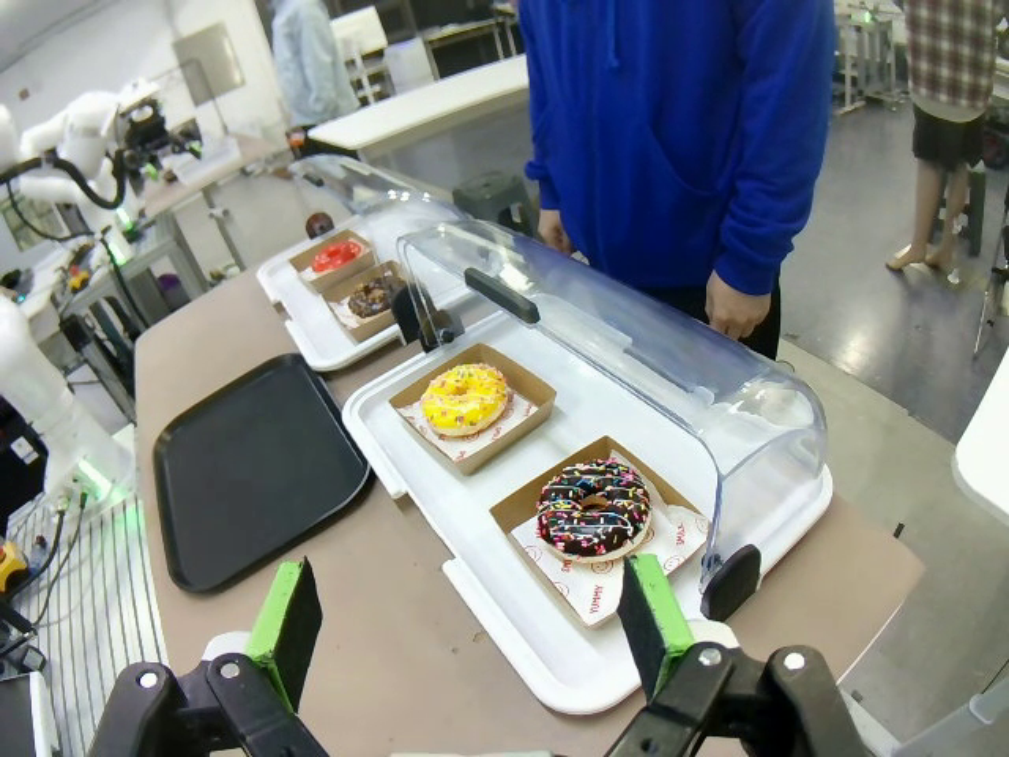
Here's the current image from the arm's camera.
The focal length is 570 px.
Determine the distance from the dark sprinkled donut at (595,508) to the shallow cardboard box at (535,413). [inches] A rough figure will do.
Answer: Roughly 5in in a straight line.
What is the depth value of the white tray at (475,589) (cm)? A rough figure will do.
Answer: That's 43cm.
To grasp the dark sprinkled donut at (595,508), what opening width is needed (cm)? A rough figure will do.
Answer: 9cm
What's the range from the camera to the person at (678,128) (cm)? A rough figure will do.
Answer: Close to 59cm.
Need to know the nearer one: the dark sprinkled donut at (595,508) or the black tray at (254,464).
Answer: The dark sprinkled donut, I think.
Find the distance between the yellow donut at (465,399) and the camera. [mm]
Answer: Around 583mm.
